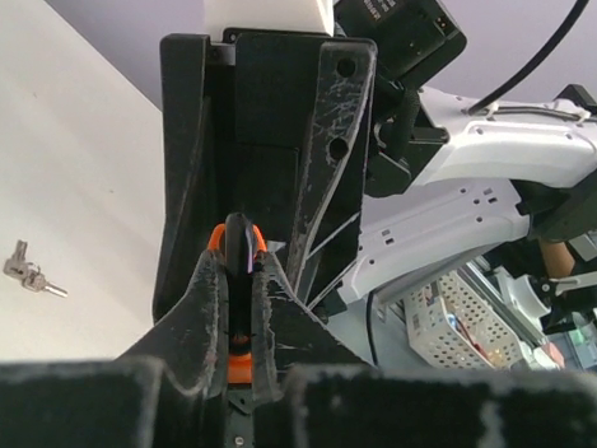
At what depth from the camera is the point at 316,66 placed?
0.231m

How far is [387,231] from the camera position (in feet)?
1.845

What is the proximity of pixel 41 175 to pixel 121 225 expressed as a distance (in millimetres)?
101

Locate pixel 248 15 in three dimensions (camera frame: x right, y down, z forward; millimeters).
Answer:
(-22, -91, 234)

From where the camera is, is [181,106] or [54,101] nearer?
[181,106]

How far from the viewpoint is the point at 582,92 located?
500mm

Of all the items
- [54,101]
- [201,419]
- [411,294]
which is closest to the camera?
[201,419]

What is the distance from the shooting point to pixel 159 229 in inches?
25.07

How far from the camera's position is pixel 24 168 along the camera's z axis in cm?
52.8

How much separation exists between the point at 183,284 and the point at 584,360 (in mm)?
5013

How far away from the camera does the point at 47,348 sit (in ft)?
1.474

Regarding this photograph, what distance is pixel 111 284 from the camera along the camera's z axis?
539 millimetres

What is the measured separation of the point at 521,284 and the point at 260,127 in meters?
1.395

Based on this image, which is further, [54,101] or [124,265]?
[54,101]

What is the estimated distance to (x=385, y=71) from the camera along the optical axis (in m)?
0.300

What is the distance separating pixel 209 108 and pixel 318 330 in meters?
0.166

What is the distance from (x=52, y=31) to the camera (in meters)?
0.682

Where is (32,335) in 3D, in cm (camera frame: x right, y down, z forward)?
(-22.4, 9.4, 44.5)

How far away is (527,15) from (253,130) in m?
0.610

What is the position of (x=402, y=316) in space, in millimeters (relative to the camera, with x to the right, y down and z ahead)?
(184, 164, 1013)

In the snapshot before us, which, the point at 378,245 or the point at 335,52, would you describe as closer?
the point at 335,52

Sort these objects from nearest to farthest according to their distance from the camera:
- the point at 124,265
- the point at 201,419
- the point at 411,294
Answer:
the point at 201,419, the point at 124,265, the point at 411,294

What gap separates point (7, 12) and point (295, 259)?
620 millimetres
